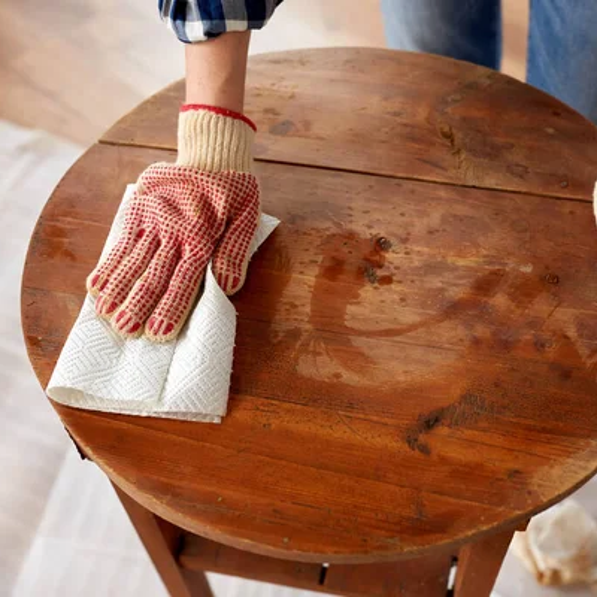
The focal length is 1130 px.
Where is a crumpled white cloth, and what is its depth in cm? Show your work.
Position in the image: (148, 361)
Opposite edges: (52, 397), (276, 224)
Size in pixels = √((276 - 52)² + (397 - 224)²) = 283 px
Real size ≈ 22.3 cm
Distance = focal length × real size / size in pixels = 1130 × 22.3 / 283 = 89.0 cm
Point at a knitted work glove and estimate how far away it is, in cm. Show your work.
Position in the image: (182, 229)
Opposite edges: (126, 333), (242, 115)
Size in pixels = √((242 - 126)² + (333 - 115)²) = 247 px
Real size ≈ 21.0 cm
Distance = focal length × real size / size in pixels = 1130 × 21.0 / 247 = 96.1 cm
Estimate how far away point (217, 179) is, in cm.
97.8
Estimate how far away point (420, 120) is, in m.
1.095
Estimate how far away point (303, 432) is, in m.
0.882
